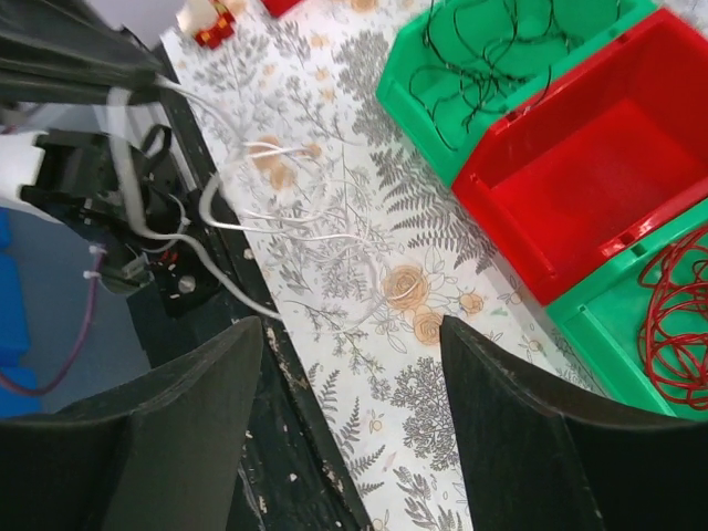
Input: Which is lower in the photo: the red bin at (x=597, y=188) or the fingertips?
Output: the fingertips
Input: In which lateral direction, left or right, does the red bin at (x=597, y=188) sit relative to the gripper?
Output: right
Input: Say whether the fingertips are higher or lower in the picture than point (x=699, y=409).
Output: higher
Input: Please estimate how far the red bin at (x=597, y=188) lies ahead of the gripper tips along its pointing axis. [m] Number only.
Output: 0.194
